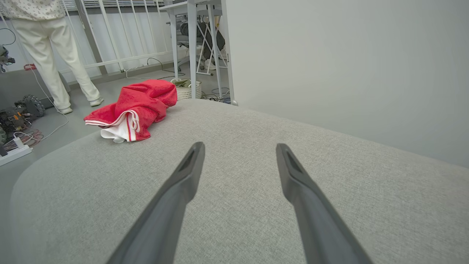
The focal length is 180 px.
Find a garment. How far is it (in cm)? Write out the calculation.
Location: (133, 104)
Edges: (104, 137), (172, 83)
Apparent size = sqrt((172 - 104)**2 + (137 - 83)**2) = 87 px
Real size ~ 20.9 cm
Distance = focal length * real size / apparent size = 180 * 20.9 / 87 = 43.2 cm
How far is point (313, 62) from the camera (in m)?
0.54
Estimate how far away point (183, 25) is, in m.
2.26
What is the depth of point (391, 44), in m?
0.40
